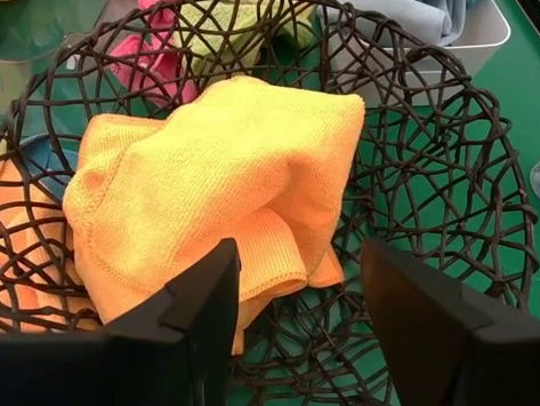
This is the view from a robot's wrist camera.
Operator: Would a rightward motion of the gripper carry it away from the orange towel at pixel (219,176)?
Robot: yep
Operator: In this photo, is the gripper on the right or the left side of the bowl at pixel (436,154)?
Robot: left
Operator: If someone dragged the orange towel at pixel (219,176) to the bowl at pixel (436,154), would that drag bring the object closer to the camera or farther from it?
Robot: farther
